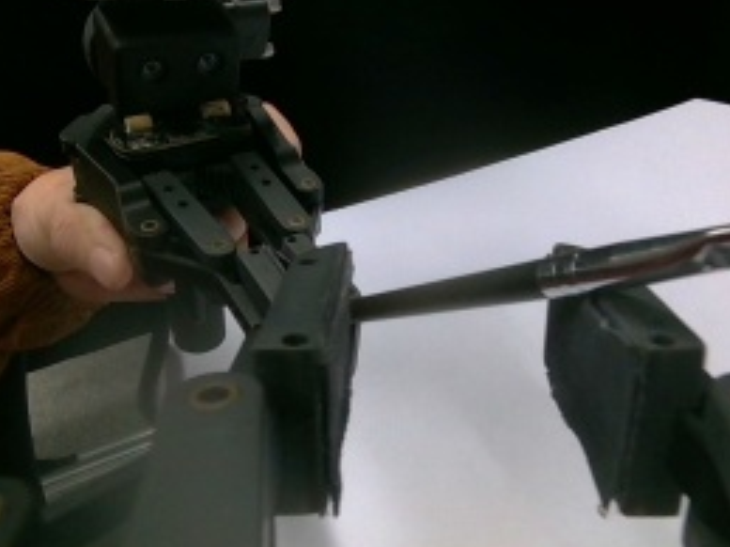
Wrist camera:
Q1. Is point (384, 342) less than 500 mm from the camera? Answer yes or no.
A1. yes

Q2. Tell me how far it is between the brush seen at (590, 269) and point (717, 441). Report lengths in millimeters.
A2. 23

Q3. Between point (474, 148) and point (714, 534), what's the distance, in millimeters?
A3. 893

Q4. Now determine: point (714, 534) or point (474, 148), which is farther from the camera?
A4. point (474, 148)

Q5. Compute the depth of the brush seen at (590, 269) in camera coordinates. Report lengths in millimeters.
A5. 71

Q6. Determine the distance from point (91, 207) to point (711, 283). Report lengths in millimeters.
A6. 298

